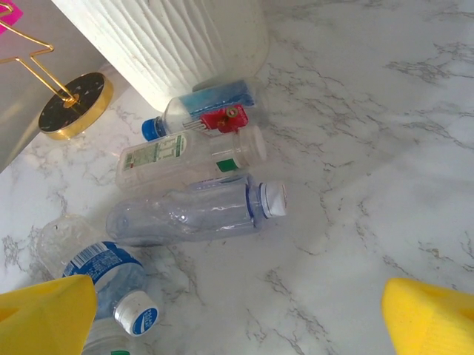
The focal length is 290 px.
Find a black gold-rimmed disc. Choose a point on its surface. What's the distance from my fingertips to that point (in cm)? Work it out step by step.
Where the fingertips would meet: pixel (238, 292), depth ≈ 9.3 cm
Black gold-rimmed disc: pixel (61, 121), depth ≈ 50.8 cm
Forward = object depth − fingertip depth = 50.8 − 9.3 = 41.5 cm
Right of the fingertips ≈ -30.8 cm
Down from the fingertips ≈ -13.9 cm
Straight-line distance = √(forward² + right² + down²) = √(41.5² + (-30.8)² + (-13.9)²) = 53.5 cm
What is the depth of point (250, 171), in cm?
32.5
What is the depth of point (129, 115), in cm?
47.6
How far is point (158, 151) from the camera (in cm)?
30.9
